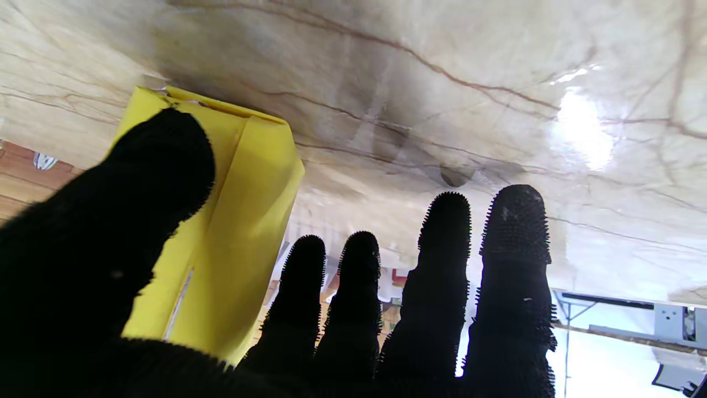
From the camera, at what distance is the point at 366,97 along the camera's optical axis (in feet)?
0.292

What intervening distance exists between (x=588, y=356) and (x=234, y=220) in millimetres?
3445

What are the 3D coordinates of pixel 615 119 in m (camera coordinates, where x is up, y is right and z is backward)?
(0.022, 0.066, -0.073)

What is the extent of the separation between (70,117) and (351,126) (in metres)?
0.183

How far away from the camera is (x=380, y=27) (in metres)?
0.066

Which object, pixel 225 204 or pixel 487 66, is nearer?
pixel 487 66

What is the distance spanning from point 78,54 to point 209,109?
0.057 meters

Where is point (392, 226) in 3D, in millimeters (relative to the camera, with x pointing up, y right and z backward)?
(-13, 36, -225)

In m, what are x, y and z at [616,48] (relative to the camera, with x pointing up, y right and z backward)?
(0.031, 0.052, -0.057)

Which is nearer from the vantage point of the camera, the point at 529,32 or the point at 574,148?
the point at 529,32

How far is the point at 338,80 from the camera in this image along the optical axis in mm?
86

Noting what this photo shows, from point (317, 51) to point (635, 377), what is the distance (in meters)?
3.457

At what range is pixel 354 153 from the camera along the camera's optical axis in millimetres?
126

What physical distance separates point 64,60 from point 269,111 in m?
0.084

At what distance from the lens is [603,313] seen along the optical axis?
2.233 m

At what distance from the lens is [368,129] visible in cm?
10.5

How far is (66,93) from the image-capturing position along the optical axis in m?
0.145

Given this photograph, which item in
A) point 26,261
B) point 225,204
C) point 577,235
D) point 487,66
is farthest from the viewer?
point 577,235

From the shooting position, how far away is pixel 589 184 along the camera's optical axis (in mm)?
103

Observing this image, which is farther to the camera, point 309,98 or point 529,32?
point 309,98

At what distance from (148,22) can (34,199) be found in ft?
1.521

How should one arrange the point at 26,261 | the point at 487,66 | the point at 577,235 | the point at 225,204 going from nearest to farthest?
the point at 26,261, the point at 487,66, the point at 225,204, the point at 577,235

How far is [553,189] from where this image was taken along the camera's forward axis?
112 millimetres
